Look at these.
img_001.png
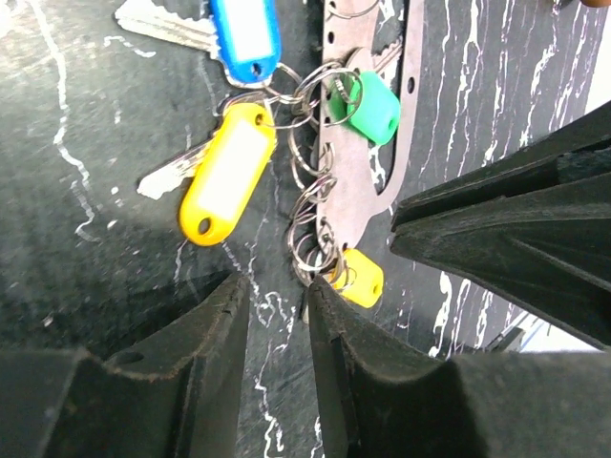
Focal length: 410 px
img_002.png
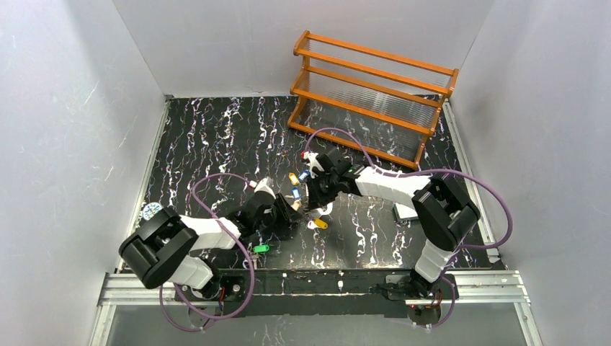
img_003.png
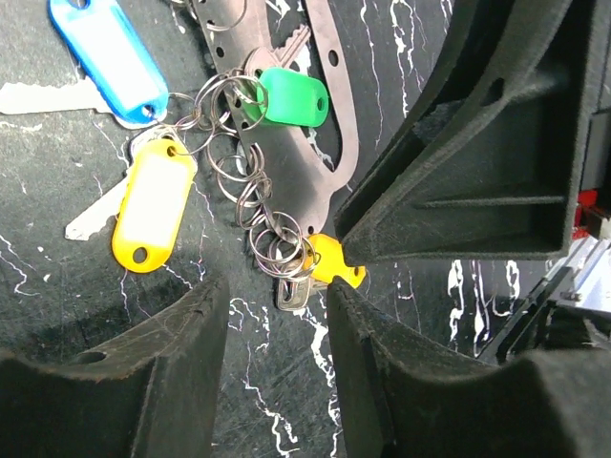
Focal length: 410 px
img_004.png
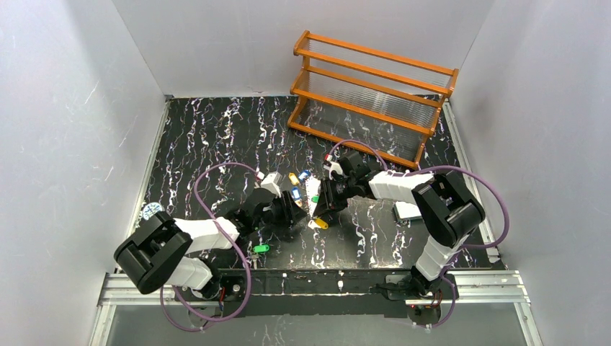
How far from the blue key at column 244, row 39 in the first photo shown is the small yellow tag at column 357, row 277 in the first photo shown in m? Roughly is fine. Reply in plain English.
The distance from the small yellow tag at column 357, row 277 in the first photo shown to the blue key at column 244, row 39 in the first photo shown is 0.12 m.
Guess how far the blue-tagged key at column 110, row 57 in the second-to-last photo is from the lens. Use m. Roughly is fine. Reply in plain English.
Relative to the camera, the blue-tagged key at column 110, row 57 in the second-to-last photo sits at a depth of 0.13 m.
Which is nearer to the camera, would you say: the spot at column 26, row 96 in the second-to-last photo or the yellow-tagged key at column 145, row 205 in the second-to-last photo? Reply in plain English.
Comparing the spot at column 26, row 96 in the second-to-last photo with the yellow-tagged key at column 145, row 205 in the second-to-last photo, the nearer to the camera is the spot at column 26, row 96 in the second-to-last photo.
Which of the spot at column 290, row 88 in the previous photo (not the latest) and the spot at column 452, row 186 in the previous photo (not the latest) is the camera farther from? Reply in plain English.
Of the pair the spot at column 290, row 88 in the previous photo (not the latest) and the spot at column 452, row 186 in the previous photo (not the latest), the one farther out is the spot at column 290, row 88 in the previous photo (not the latest).
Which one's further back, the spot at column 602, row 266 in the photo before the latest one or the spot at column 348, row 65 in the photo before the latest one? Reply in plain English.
Between the spot at column 602, row 266 in the photo before the latest one and the spot at column 348, row 65 in the photo before the latest one, the greater distance from the camera belongs to the spot at column 602, row 266 in the photo before the latest one.
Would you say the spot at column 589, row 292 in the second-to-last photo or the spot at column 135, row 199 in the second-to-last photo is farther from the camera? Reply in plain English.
Comparing the spot at column 135, row 199 in the second-to-last photo and the spot at column 589, row 292 in the second-to-last photo, the more distant object is the spot at column 589, row 292 in the second-to-last photo.
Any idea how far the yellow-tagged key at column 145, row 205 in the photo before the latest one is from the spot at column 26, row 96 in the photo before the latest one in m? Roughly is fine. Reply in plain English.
A straight line from the yellow-tagged key at column 145, row 205 in the photo before the latest one to the spot at column 26, row 96 in the photo before the latest one would be 0.05 m long.
